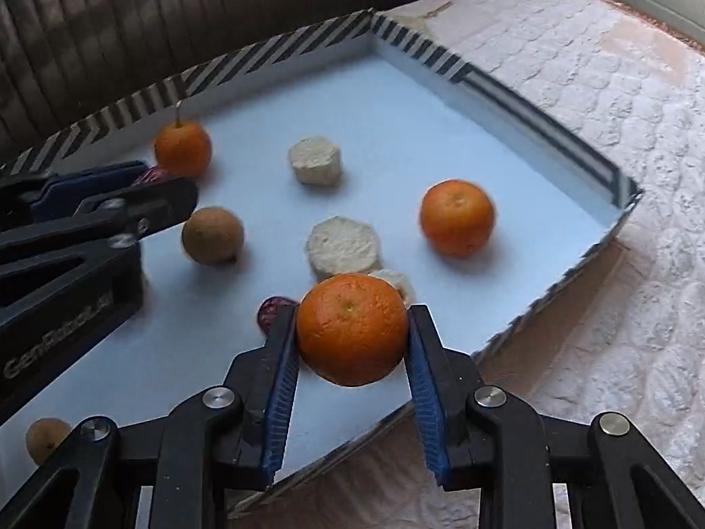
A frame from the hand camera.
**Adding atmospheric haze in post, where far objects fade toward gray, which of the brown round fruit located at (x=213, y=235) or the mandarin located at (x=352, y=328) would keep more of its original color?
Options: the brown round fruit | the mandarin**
the mandarin

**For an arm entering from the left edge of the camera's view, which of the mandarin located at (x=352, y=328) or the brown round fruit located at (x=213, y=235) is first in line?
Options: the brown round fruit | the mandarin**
the brown round fruit

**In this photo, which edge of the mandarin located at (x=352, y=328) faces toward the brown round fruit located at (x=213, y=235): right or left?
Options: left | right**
left

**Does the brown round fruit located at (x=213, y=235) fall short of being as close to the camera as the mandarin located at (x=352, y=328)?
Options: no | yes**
yes

